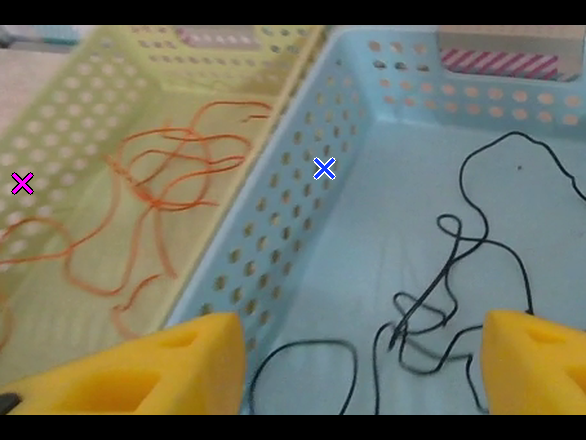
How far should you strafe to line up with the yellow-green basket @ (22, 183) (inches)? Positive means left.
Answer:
9.6
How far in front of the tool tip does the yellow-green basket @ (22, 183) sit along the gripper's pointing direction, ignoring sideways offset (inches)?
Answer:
9.7
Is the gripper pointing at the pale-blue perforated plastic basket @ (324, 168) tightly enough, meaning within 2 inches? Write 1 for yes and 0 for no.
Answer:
0
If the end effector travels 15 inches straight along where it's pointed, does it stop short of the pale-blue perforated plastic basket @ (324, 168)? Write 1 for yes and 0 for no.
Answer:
0
